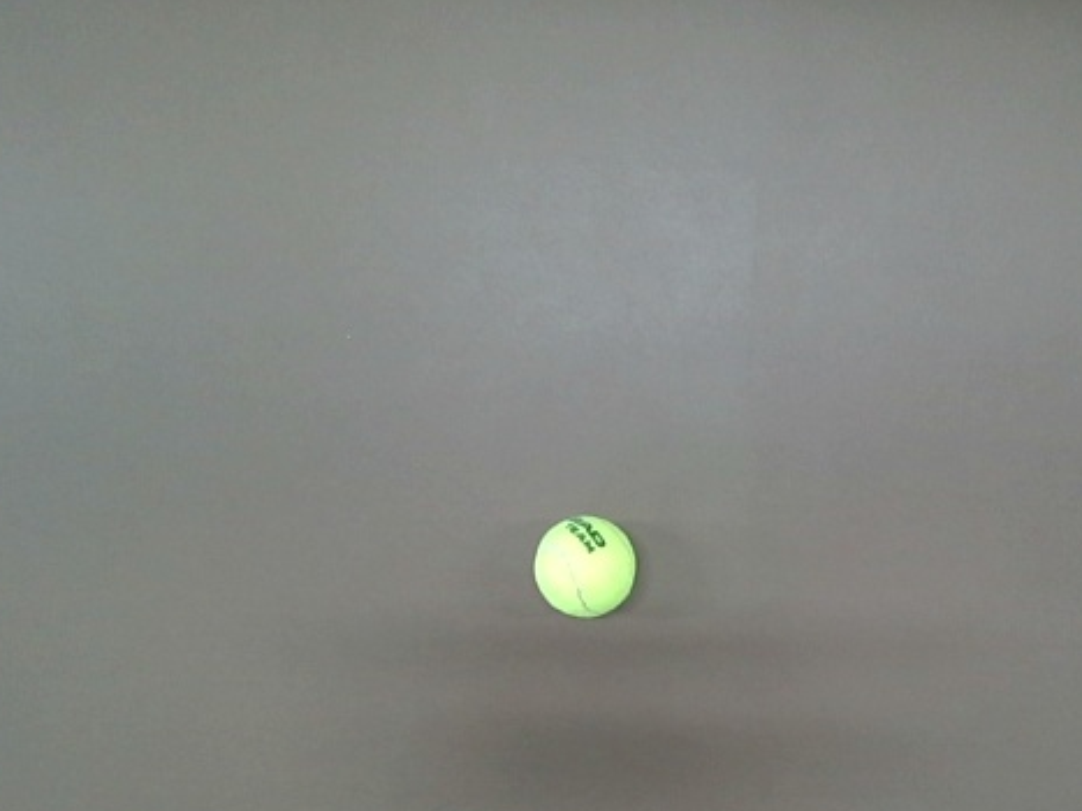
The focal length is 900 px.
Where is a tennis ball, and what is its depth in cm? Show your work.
Position in the image: (585, 554)
Edges: (586, 517), (586, 617)
Size in the image = 617 - 517 = 100 px
True size ~ 6.4 cm
Distance from the camera = focal length * true size / size in the image = 900 * 6.4 / 100 = 57.6 cm
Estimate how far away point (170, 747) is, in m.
0.635
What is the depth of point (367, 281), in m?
0.595
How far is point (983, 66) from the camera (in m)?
0.576
